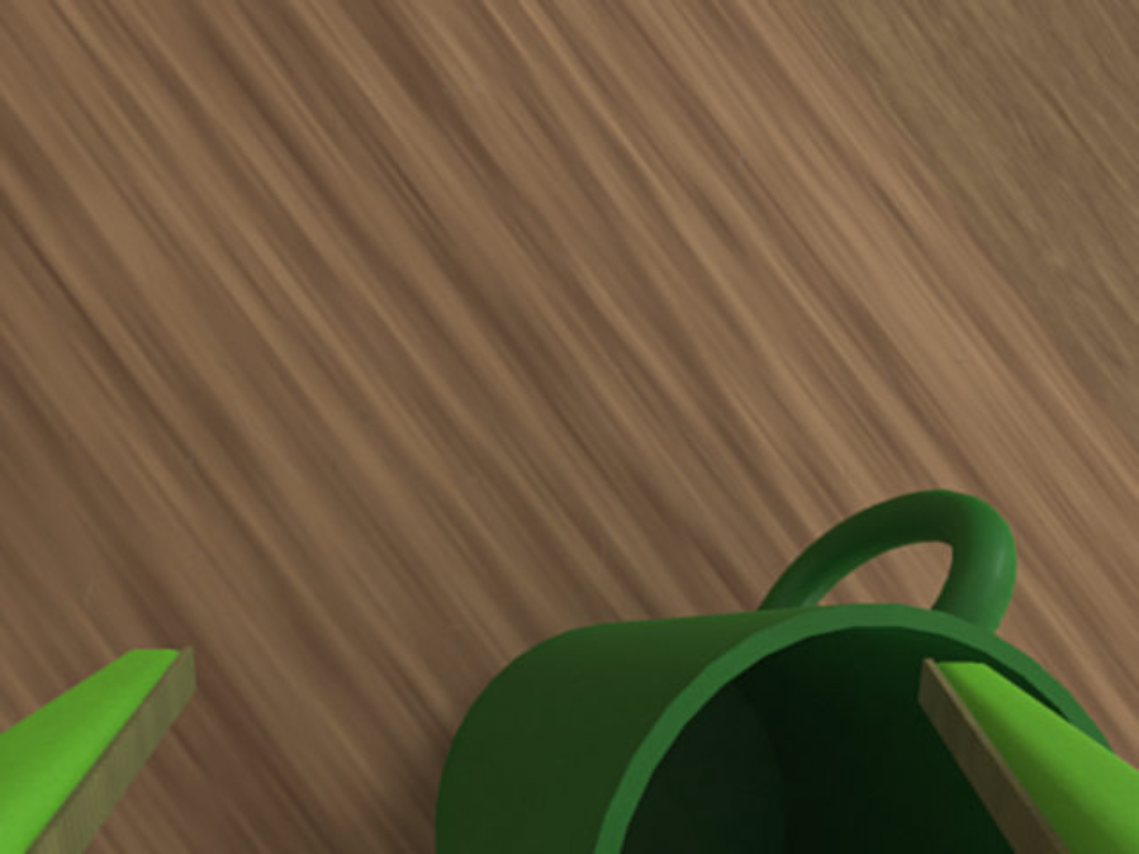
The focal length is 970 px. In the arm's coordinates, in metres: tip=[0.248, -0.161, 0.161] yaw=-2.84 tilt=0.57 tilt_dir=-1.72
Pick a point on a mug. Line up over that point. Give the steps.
Mug: at (769, 732)
Spot straight below the gripper: (443, 663)
Error right in the picture ≈ 0.077 m
Error up in the picture ≈ -0.015 m
Picture right, in the arm's axes = (cos(yaw), sin(yaw)) = (cos(-2.84), sin(-2.84)) = (-0.955, -0.297)
Picture up, in the arm's axes = (-sin(yaw), cos(yaw)) = (0.297, -0.955)
Move = error right × picture right + error up × picture up = 0.077 × (-0.955, -0.297) + (-0.015) × (0.297, -0.955) = (-0.078, -0.009) m
New position = tip + move = (0.248, -0.161) + (-0.078, -0.009) = (0.170, -0.170) m
Length of the move = √((-0.078)² + (-0.009)²) = 0.079 m
Lined up already (within 0.02 m)? 0.079 ≥ 0.02, so no
